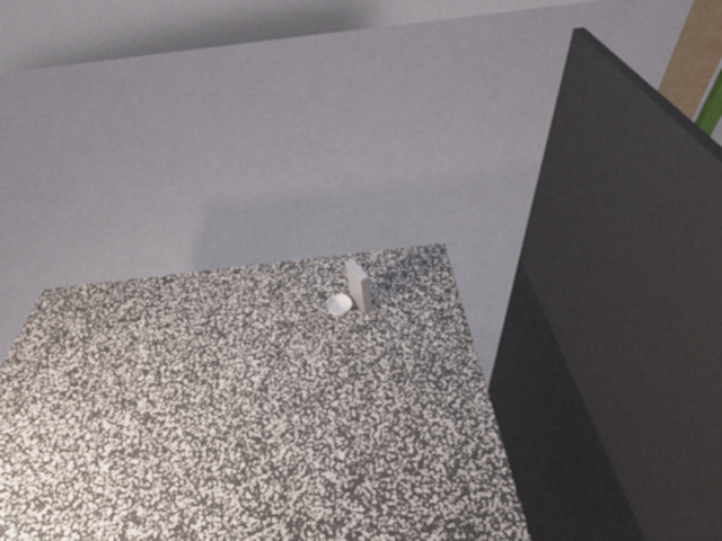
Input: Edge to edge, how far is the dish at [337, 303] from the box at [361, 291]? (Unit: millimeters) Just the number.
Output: 9
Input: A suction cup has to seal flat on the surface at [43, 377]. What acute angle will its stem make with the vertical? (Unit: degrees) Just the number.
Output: 0
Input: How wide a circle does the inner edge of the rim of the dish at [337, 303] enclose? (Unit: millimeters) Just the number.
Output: 57
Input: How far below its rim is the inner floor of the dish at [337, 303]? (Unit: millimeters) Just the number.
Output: 15
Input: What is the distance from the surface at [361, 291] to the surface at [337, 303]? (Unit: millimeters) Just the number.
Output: 112
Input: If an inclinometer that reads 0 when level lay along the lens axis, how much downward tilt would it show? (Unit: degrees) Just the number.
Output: 47
